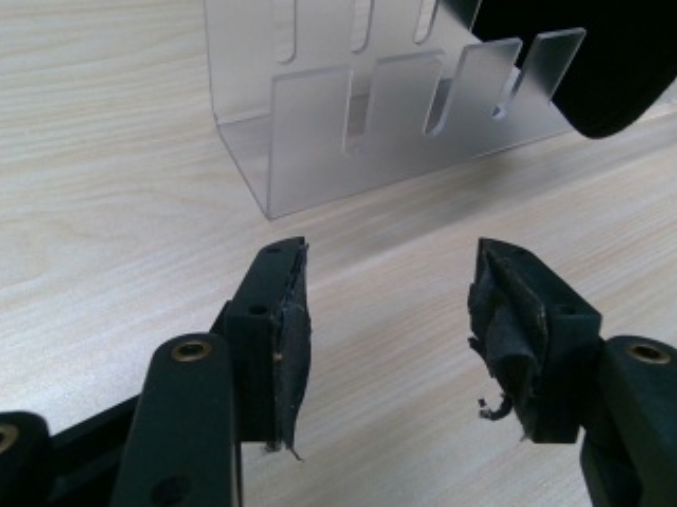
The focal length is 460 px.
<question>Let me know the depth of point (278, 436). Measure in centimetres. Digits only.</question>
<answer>7.9</answer>
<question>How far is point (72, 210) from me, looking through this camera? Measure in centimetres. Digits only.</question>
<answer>18.3</answer>
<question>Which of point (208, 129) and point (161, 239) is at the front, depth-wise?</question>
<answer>point (161, 239)</answer>
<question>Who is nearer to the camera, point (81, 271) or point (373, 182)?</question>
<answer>point (81, 271)</answer>
